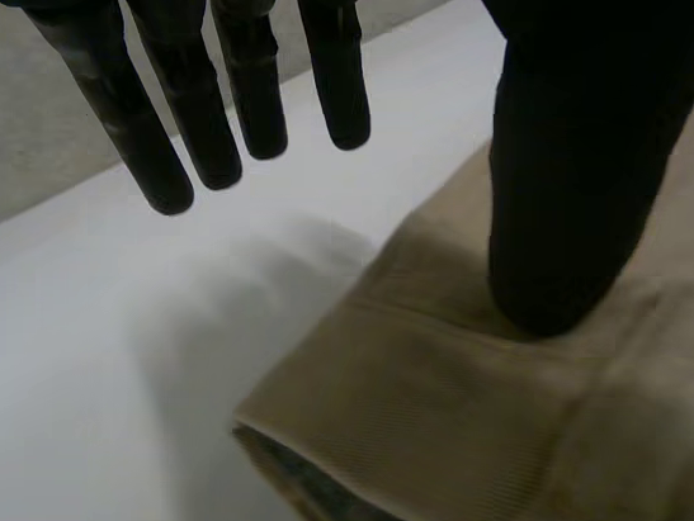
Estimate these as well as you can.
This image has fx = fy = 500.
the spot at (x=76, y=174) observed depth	502 mm.
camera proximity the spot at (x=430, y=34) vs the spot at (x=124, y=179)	The spot at (x=124, y=179).
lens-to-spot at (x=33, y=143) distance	475 mm.
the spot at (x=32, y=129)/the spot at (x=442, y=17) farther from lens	The spot at (x=442, y=17).
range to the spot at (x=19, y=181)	476 mm.
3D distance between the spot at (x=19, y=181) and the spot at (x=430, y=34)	483 mm.
